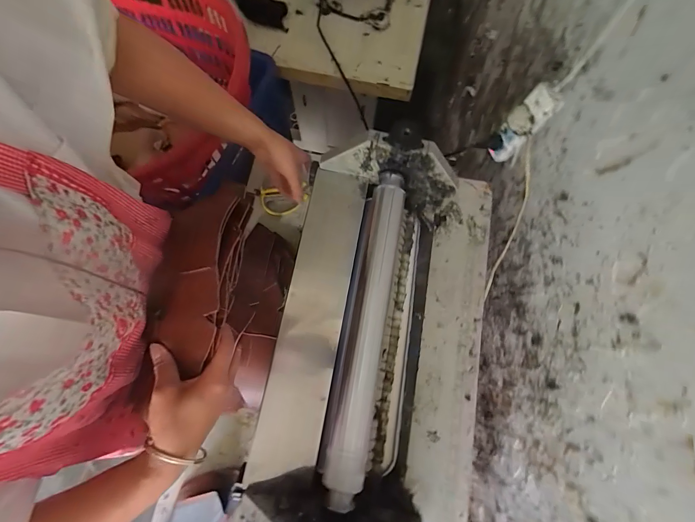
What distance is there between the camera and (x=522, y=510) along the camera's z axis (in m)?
0.550

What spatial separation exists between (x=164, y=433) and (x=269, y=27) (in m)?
0.855

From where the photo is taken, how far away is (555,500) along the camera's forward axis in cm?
47.9

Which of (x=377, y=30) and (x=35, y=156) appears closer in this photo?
(x=35, y=156)

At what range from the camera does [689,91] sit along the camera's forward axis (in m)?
0.363

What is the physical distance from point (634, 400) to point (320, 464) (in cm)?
39.5

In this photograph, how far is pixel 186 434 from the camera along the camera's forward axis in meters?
0.296

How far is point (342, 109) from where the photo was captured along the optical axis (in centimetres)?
113.9

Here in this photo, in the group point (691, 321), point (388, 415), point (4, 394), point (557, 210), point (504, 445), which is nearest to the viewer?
point (4, 394)

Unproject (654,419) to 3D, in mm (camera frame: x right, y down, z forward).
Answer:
(342, 176, 353)

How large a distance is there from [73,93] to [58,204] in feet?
0.257

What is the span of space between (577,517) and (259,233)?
2.192ft

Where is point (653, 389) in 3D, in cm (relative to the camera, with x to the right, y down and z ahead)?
(34.0, 14.3, 35.1)

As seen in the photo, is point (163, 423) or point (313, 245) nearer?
point (163, 423)

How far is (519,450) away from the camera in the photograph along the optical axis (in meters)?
0.589

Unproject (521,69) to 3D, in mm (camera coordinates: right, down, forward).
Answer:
(440, -483, 801)

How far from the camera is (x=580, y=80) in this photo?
1.866 feet

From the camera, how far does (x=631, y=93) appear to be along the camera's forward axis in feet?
1.431

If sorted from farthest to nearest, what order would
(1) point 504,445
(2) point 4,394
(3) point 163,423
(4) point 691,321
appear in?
1. (1) point 504,445
2. (4) point 691,321
3. (3) point 163,423
4. (2) point 4,394

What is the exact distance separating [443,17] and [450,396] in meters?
1.759

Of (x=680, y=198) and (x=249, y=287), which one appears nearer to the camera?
(x=680, y=198)

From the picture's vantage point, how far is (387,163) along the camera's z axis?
47.0 centimetres

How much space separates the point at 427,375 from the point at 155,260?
19.29 inches
